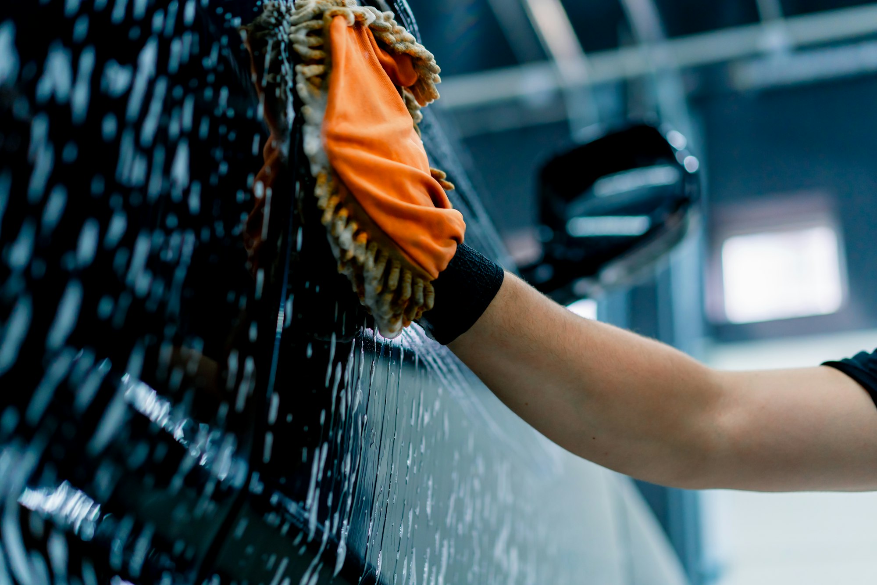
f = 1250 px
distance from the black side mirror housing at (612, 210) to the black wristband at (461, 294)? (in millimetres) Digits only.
851

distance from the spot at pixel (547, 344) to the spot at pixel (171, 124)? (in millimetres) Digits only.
339

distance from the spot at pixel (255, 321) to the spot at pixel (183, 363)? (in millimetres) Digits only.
56

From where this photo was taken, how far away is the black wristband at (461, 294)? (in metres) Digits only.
0.812

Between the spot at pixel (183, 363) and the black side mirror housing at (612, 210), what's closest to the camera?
spot at pixel (183, 363)

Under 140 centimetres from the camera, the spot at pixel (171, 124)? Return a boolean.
true

